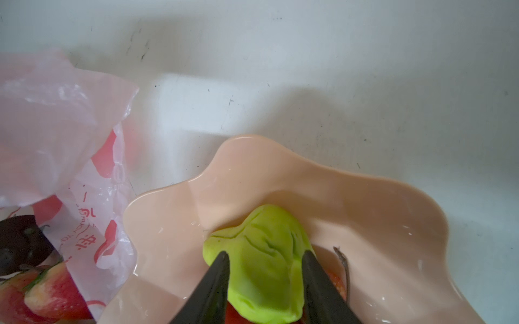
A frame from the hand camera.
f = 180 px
Does the left side of the frame lie nearer to the strawberry located at x=55, y=299 than the right side does?
=> yes
To drag the peach bowl located at x=168, y=216 toward the centre of the photo, which way should it be pulled, left or right?
=> right
